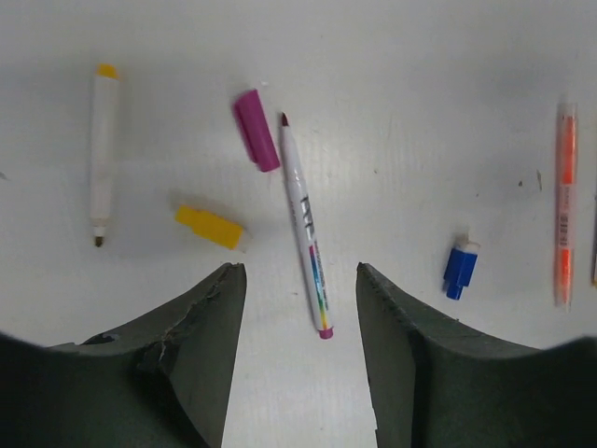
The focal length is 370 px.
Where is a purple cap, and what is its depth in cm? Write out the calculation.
Location: (249, 114)
Endpoints: (243, 93), (267, 171)
Apparent size = sqrt((267 - 243)**2 + (171 - 93)**2) = 82 px
Real size ~ 4.1 cm
Distance from the camera = focal length * real size / apparent size = 370 * 4.1 / 82 = 18.5 cm
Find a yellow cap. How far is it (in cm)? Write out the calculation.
Location: (212, 228)
Endpoints: (178, 212), (240, 239)
Apparent size = sqrt((240 - 178)**2 + (239 - 212)**2) = 68 px
Real size ~ 3.5 cm
Distance from the camera = focal length * real size / apparent size = 370 * 3.5 / 68 = 19.0 cm
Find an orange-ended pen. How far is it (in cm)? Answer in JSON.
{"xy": [569, 121], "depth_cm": 24.7}
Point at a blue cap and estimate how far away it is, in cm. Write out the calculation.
Location: (463, 256)
Endpoints: (451, 298), (467, 242)
Apparent size = sqrt((467 - 451)**2 + (298 - 242)**2) = 58 px
Real size ~ 3.9 cm
Distance from the camera = focal length * real size / apparent size = 370 * 3.9 / 58 = 24.9 cm
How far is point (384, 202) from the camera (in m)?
0.226
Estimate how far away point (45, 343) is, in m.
0.192
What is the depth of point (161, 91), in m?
0.181
